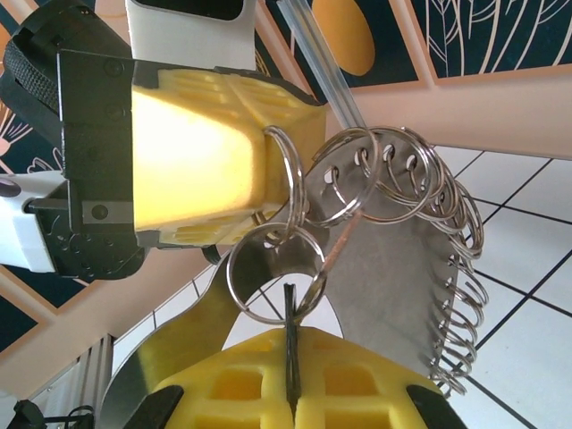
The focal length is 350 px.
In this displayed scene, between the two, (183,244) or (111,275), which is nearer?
(183,244)

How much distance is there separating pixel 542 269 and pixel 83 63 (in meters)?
0.41

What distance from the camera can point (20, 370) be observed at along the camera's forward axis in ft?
2.30

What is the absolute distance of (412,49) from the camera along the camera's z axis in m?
0.56

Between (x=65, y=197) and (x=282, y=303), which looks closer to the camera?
(x=65, y=197)

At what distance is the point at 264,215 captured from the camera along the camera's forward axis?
0.253ft

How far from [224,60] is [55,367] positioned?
2.704 ft

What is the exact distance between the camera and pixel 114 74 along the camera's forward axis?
12.3 centimetres

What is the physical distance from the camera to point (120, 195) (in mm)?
138

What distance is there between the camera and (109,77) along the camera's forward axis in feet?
0.40

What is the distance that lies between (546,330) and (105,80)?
37.2 centimetres

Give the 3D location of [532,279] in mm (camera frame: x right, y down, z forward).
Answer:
(244, 60, 346)

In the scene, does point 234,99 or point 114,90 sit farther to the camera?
point 114,90

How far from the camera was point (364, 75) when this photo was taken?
711 millimetres

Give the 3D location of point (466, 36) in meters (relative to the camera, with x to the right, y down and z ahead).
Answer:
(0.244, -0.245, 0.471)

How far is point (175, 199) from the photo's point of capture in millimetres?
78

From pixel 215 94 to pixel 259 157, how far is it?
33 millimetres

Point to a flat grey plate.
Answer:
(393, 259)
